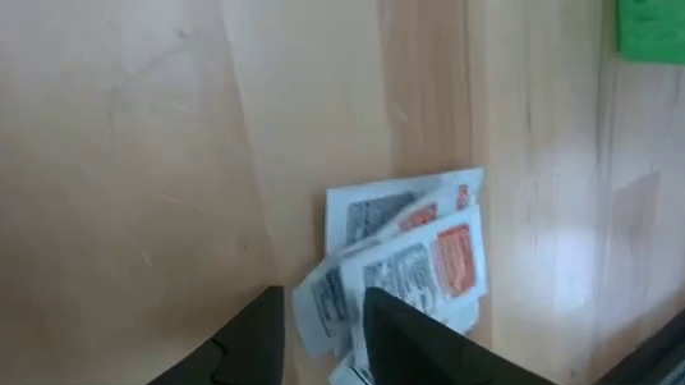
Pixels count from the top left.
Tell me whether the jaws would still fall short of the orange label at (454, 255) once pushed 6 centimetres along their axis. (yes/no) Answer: No
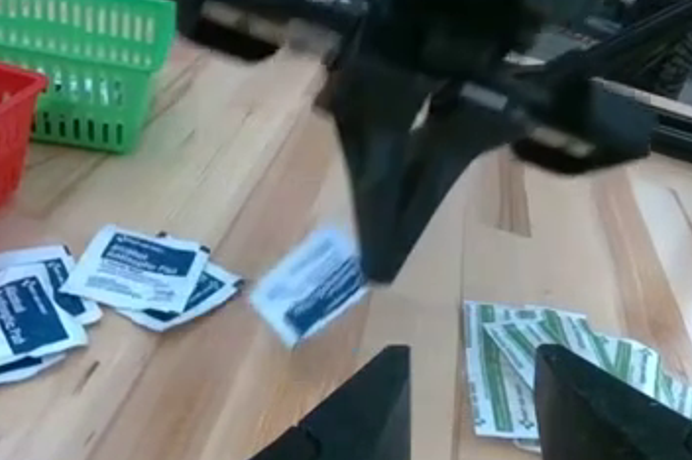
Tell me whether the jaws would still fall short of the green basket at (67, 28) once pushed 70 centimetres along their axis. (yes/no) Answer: No
